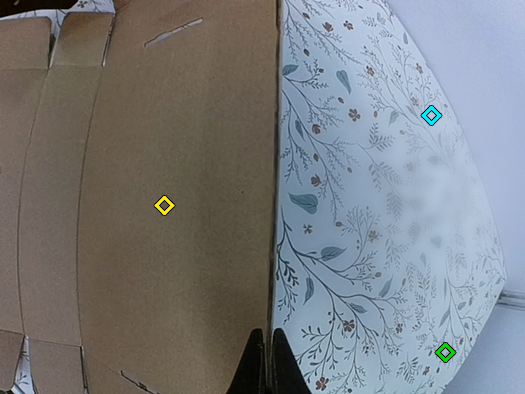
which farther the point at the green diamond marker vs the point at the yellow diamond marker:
the point at the green diamond marker
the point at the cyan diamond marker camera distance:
370 millimeters
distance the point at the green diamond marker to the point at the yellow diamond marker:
486 millimeters
